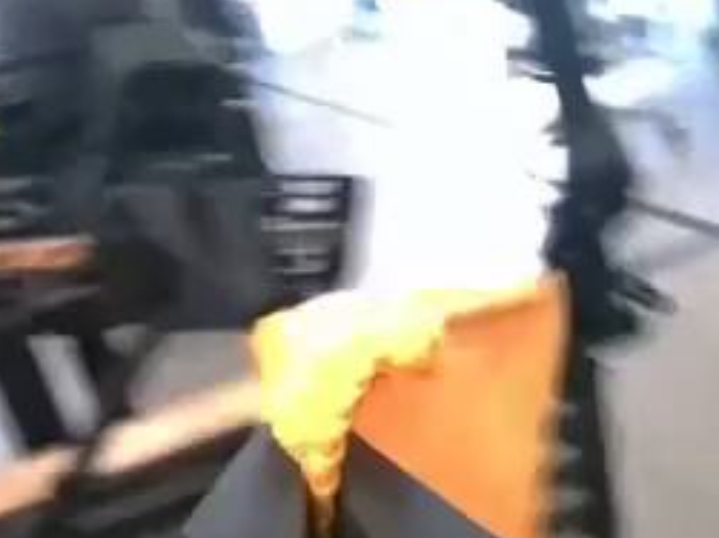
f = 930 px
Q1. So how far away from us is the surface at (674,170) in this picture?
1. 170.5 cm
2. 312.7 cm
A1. 2.

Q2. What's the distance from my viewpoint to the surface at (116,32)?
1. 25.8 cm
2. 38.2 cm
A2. 2.

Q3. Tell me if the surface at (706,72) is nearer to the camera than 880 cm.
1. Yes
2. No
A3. 1.

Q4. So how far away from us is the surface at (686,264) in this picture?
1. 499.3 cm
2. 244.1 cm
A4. 2.

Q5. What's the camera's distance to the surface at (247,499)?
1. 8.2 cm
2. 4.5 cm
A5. 1.

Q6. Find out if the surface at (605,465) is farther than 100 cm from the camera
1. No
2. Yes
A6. 1.

